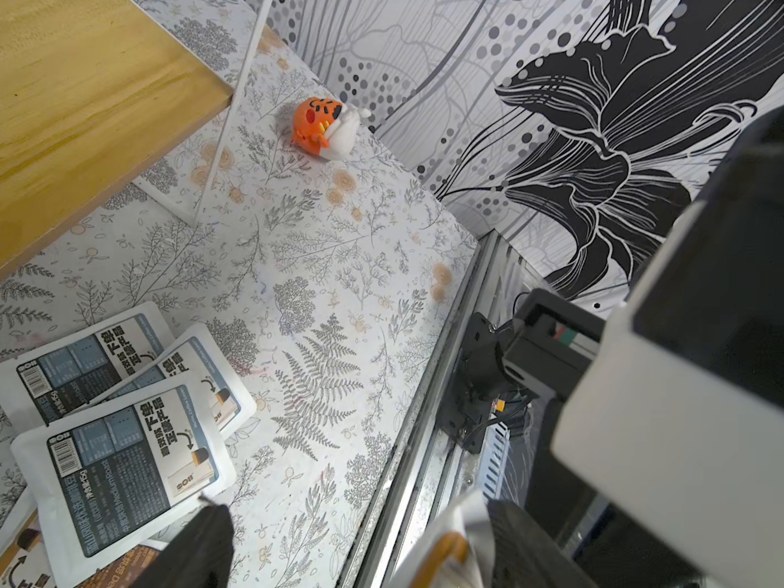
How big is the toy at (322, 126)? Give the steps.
Real size ≈ 8.7 cm
Opposite edges: (294, 118), (356, 137)
Size in the image = √((356 − 294)² + (137 − 118)²) = 65 px
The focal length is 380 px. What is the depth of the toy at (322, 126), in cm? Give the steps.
Distance = focal length × real size ÷ size in the image = 380 × 8.7 ÷ 65 = 50.9 cm
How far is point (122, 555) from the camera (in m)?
0.26
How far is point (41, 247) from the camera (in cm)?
19.1
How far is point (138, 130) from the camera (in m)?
0.24
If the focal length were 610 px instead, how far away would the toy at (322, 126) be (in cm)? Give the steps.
Distance = focal length × real size ÷ size in the image = 610 × 8.7 ÷ 65 = 81.6 cm
